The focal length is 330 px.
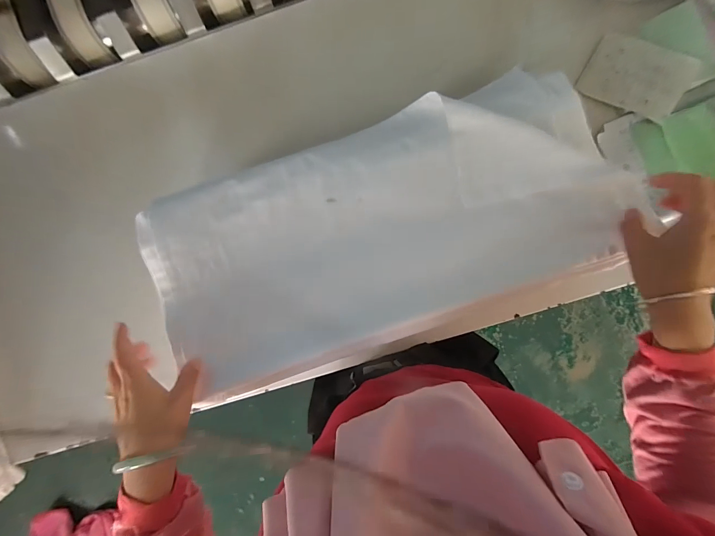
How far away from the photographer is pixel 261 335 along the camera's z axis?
40.2cm

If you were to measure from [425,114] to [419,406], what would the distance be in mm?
335

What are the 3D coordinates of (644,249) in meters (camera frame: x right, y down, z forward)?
(0.271, -0.018, 0.315)

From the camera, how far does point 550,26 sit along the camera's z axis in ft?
1.598

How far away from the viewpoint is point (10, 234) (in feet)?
1.798

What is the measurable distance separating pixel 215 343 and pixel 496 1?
62.8cm

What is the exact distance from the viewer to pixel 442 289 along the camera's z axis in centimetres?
41.3

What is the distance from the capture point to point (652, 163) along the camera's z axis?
0.478 metres

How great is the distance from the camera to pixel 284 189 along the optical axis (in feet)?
1.369

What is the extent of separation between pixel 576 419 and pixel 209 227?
4.924 feet

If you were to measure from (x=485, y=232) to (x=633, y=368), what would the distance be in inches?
7.98

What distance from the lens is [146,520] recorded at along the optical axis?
28.8 centimetres

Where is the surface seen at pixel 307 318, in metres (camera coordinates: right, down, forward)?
(-0.062, 0.062, 0.411)

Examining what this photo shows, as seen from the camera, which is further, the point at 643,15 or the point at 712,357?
the point at 643,15

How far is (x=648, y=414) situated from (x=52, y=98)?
89.9 cm

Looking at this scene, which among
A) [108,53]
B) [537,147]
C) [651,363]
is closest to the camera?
[651,363]

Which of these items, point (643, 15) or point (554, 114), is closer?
point (554, 114)

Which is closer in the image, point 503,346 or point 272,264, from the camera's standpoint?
point 272,264

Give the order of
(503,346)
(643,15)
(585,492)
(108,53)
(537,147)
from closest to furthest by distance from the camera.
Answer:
(585,492), (537,147), (643,15), (108,53), (503,346)

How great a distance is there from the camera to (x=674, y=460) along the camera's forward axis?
312mm

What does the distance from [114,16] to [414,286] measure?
0.591 metres

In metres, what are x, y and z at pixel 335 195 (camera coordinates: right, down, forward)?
(-0.028, -0.090, 0.413)

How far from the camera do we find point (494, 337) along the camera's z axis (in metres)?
1.298
